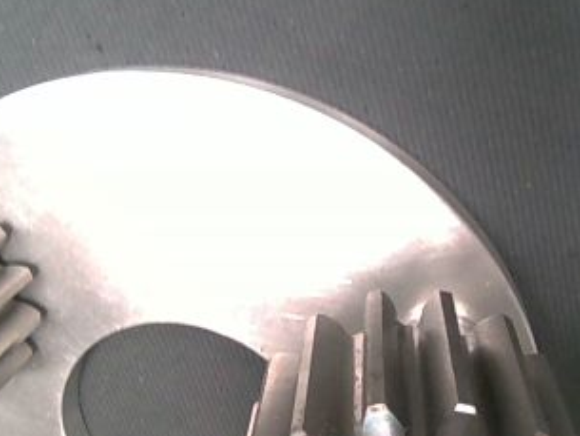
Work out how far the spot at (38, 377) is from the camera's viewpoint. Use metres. 0.14 m from the camera.
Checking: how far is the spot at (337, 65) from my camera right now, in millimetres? That's 119 mm.
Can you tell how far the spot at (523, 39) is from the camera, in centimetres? 11 cm from the camera.
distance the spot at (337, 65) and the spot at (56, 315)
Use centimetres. About 7 cm, straight-line.
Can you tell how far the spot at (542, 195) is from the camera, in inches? The camera is 5 in from the spot at (542, 195).
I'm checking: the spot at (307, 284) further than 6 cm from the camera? yes
